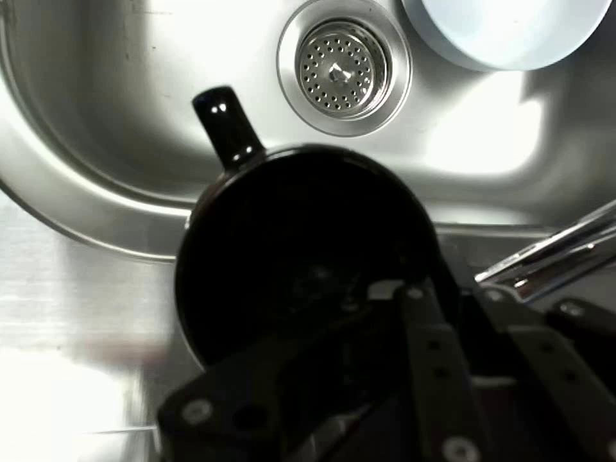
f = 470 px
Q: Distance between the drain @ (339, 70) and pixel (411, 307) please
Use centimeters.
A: Roughly 34.0 cm.
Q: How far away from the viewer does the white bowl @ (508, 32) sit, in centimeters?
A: Its depth is about 42.2 cm.
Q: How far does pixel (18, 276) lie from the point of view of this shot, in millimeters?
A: It's about 319 mm away.
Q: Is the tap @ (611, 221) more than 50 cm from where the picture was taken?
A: No
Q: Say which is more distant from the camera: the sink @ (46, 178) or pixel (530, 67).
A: Pixel (530, 67) sits farther back.
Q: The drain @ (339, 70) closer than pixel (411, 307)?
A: No
